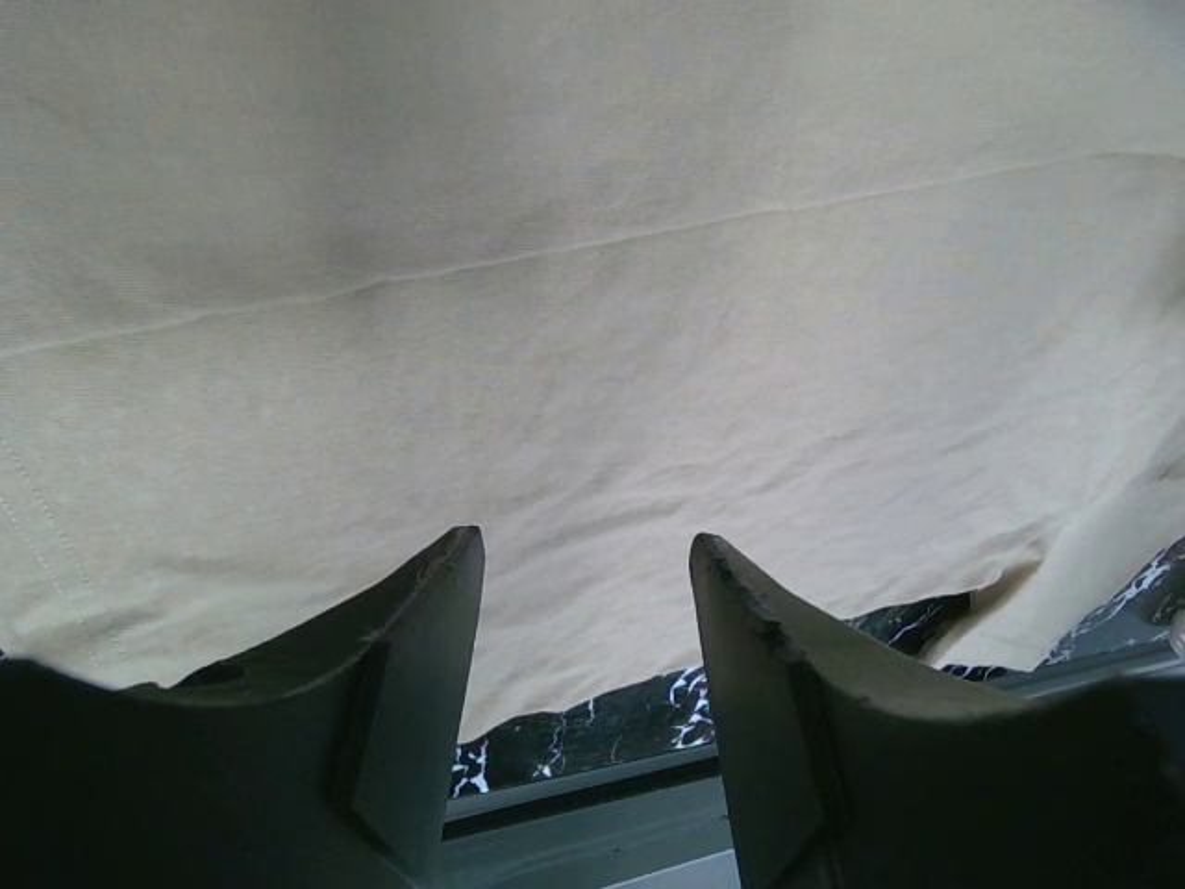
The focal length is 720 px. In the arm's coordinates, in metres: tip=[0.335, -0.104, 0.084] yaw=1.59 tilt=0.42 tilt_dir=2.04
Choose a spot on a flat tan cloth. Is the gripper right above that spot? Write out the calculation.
Flat tan cloth: pixel (593, 299)
Going straight down, the gripper lands at: (493, 367)
Gap right in the picture ≈ 0.029 m
Gap up in the picture ≈ 0.016 m
Picture right, in the arm's axes = (cos(yaw), sin(yaw)) = (cos(1.59), sin(1.59)) = (-0.019, 1.000)
Picture up, in the arm's axes = (-sin(yaw), cos(yaw)) = (-1.000, -0.019)
Move = gap right × picture right + gap up × picture up = 0.029 × (-0.019, 1.000) + 0.016 × (-1.000, -0.019) = (-0.017, 0.029) m
New position = tip + move = (0.335, -0.104) + (-0.017, 0.029) = (0.318, -0.075) m
Length of the move = √((-0.017)² + 0.029²) = 0.034 m
Lined up (within 0.02 m)? 0.034 ≥ 0.02, so no
